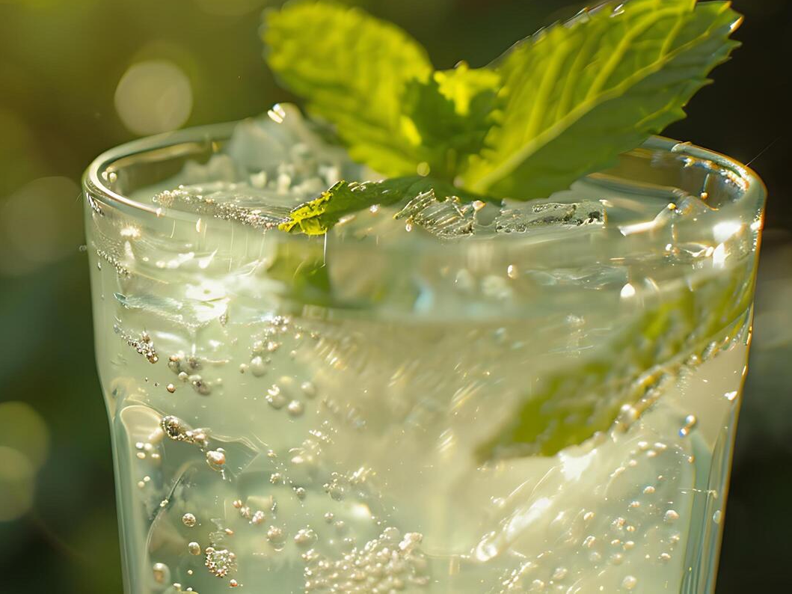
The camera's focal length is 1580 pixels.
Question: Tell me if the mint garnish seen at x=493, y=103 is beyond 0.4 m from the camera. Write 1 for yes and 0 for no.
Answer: 0

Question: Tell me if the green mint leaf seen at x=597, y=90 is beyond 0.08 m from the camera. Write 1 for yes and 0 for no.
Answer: 1

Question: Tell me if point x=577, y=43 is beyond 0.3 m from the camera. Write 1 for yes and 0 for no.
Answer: 0

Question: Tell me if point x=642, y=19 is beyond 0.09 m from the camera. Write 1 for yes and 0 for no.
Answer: 1

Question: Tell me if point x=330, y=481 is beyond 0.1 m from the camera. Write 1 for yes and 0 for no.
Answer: 1

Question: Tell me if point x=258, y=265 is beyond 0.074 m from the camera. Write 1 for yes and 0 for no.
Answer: 1

